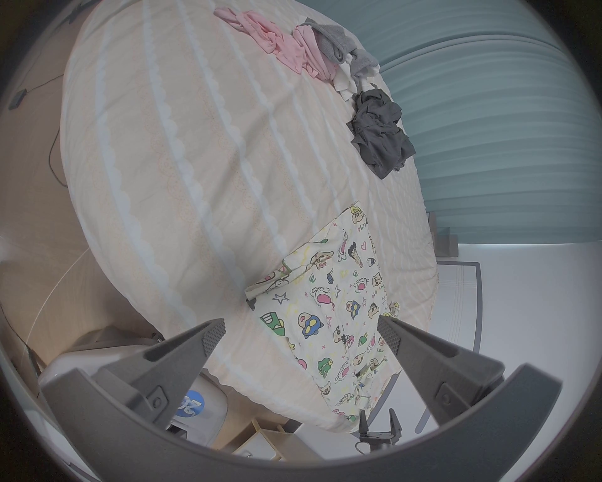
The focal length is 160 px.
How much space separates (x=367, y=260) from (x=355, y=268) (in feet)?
0.209

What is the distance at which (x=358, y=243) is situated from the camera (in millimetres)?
367

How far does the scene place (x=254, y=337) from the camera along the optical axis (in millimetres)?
199

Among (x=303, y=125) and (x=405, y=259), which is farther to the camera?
(x=405, y=259)

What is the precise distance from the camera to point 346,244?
0.328m

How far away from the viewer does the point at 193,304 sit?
15.5 cm

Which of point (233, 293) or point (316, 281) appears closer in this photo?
point (233, 293)

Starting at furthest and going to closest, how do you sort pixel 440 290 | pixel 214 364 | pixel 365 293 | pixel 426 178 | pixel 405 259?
1. pixel 426 178
2. pixel 440 290
3. pixel 405 259
4. pixel 365 293
5. pixel 214 364

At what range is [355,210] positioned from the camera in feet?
1.132

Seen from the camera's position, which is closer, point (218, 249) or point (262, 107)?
point (218, 249)

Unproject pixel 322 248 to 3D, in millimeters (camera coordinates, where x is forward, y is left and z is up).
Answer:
(264, -35, -11)

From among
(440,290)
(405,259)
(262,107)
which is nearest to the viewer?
(262,107)

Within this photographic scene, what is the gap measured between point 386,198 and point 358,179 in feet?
0.655

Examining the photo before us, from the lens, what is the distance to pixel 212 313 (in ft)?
0.547

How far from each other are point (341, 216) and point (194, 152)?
0.270 metres

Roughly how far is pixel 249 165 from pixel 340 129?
0.282m

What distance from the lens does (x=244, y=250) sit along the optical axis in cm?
19.6

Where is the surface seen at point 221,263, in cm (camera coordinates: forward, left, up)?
(17.6, 9.3, -2.5)

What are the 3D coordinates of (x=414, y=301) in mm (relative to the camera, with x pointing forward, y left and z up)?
(626, -528, -277)

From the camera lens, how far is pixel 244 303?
193 millimetres

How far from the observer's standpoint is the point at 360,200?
375mm

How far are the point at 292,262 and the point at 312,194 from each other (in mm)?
123

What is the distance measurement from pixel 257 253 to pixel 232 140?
0.154 metres
